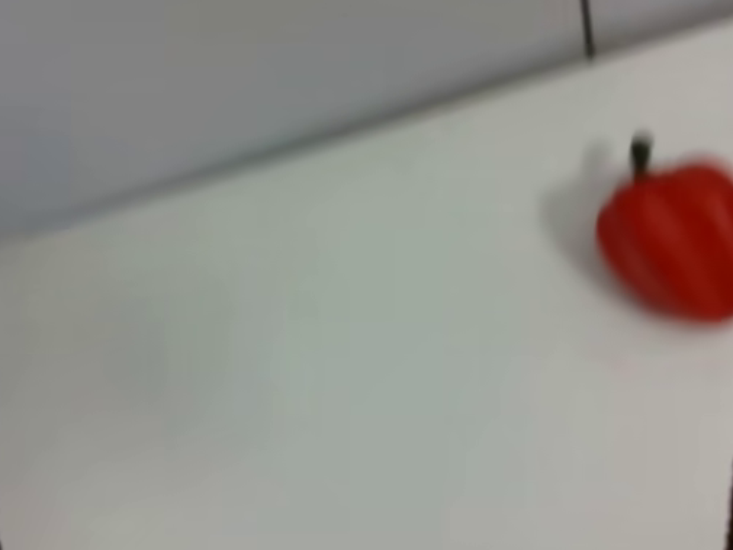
**Question:** Estimate how far from the lens the surface at (105, 330) is. In cm, please.
**Answer:** 53.7 centimeters

**Question:** Estimate how far from the lens the surface at (338, 119) is. In cm, please.
**Answer:** 51.0 centimeters

**Question:** Estimate how far from the lens the surface at (283, 411) is. In cm, please.
**Answer:** 48.2 centimeters

**Question:** Estimate how far from the lens the surface at (116, 52) is. In cm, please.
**Answer:** 42.9 centimeters

**Question:** Estimate how far from the lens the surface at (121, 315) is. In cm, please.
**Answer:** 53.6 centimeters

**Question:** Estimate how far from the lens the surface at (129, 540) is. In cm, please.
**Answer:** 48.8 centimeters

**Question:** Estimate how far from the lens the surface at (151, 324) is. In cm, please.
**Answer:** 52.8 centimeters

